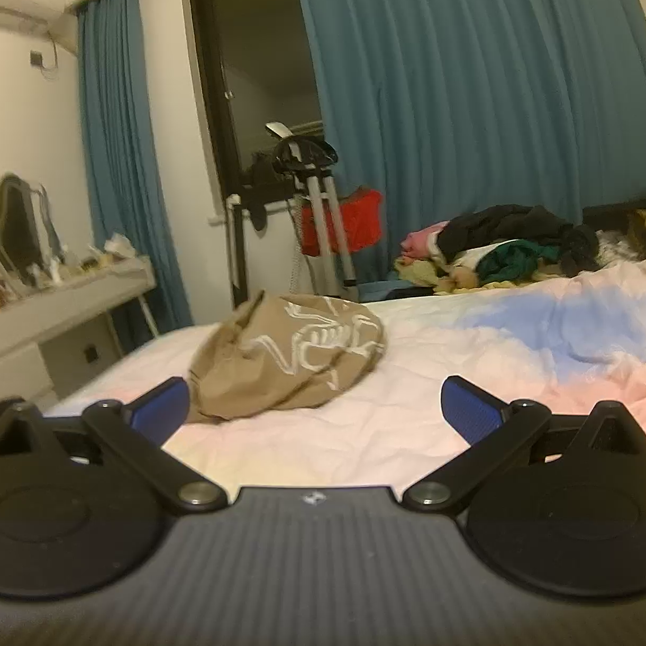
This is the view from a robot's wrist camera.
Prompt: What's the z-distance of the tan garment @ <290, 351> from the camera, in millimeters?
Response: 460 mm

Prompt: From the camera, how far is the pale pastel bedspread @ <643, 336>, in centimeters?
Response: 36.2 cm

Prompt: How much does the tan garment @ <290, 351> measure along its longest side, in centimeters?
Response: 26.1 cm

